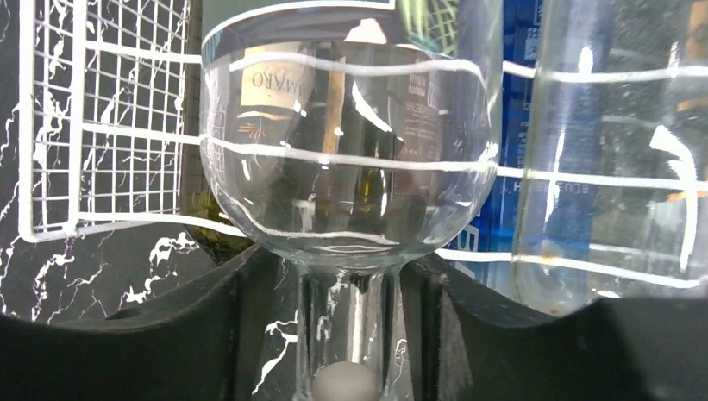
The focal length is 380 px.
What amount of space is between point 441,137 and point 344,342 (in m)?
0.063

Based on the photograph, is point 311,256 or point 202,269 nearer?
point 311,256

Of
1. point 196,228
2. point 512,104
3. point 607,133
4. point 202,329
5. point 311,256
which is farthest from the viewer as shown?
point 196,228

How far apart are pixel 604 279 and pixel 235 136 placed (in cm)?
13.7

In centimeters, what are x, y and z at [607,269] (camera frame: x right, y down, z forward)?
(9.3, 2.5, 13.5)

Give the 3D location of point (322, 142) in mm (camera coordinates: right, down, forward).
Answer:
(-8, -14, 90)

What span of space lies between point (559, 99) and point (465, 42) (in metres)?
0.069

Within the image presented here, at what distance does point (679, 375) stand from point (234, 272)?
0.095 m

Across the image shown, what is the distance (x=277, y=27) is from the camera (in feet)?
0.299

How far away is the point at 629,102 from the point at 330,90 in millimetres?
112

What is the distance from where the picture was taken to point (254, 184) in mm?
96

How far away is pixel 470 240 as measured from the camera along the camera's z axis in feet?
0.687

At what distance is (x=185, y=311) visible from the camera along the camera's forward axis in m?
0.076

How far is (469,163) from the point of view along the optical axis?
0.097m

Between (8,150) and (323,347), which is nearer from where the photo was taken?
(323,347)

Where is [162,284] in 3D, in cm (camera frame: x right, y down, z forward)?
(-16.4, 7.2, 32.1)

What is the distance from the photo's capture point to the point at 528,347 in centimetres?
4.7

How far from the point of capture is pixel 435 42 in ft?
0.299

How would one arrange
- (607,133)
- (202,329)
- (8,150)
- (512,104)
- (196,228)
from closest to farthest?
1. (202,329)
2. (607,133)
3. (512,104)
4. (196,228)
5. (8,150)

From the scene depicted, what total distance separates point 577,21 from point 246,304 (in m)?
0.148

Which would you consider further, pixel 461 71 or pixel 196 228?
pixel 196 228

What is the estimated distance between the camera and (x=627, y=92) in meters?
0.131

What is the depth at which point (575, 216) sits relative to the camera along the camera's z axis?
143 mm
